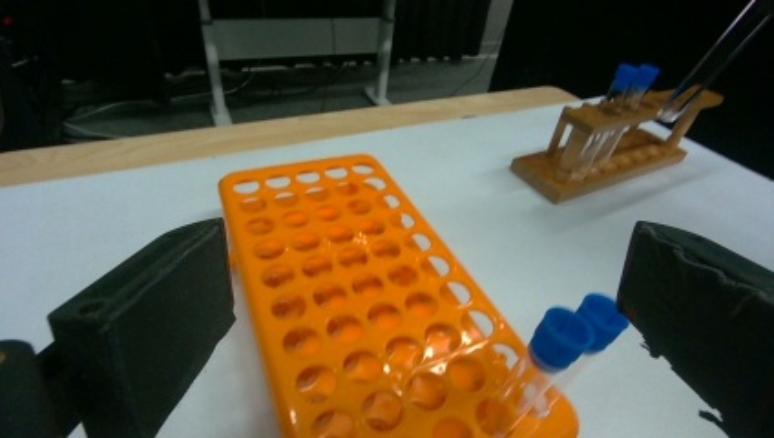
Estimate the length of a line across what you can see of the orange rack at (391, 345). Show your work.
Physical span ≈ 12.4 cm
Edges: (255, 330), (469, 276)
Span in the image = sqrt((469 - 255)^2 + (330 - 276)^2) = 221 px
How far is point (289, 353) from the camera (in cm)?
18.7
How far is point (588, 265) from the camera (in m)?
0.330
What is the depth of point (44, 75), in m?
1.459
